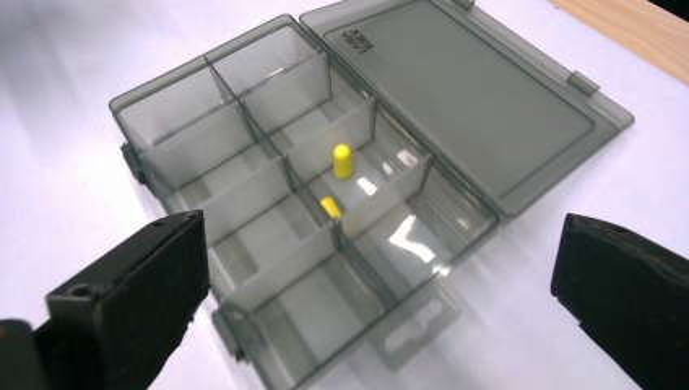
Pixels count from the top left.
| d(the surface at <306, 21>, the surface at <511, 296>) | 227 millimeters. |
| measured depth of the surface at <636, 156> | 224 millimeters. |
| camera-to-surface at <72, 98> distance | 272 millimeters. |
